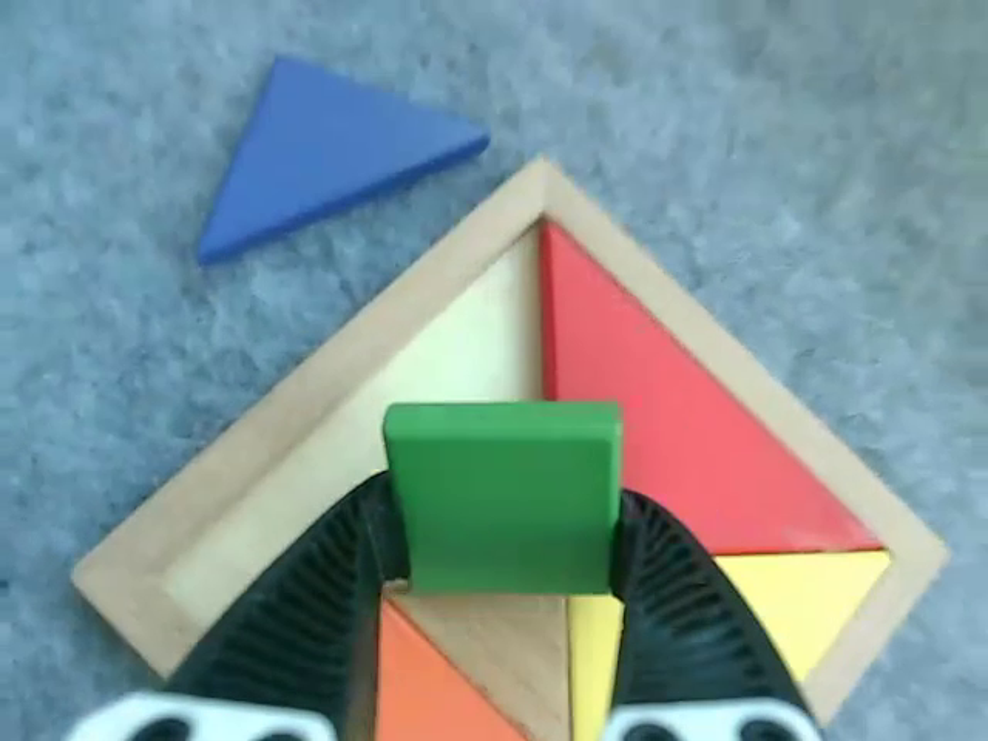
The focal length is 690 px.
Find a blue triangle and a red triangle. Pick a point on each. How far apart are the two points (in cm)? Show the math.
Blue triangle: at (317, 156), depth: about 14.0 cm
Red triangle: at (663, 416), depth: about 14.1 cm
Offset across the image: about 8.7 cm
Depth offset = 14.1 - 14.0 = 0.1 cm
Total distance = sqrt(offset across the image^2 + depth offset^2) = sqrt(8.7^2 + 0.1^2) = 8.7 cm
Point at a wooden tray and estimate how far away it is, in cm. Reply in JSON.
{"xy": [307, 392], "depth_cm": 13.2}
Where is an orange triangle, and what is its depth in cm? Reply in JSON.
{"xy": [426, 686], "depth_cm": 12.5}
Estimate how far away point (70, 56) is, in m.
0.145
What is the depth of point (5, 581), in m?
0.124
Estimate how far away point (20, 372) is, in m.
0.131
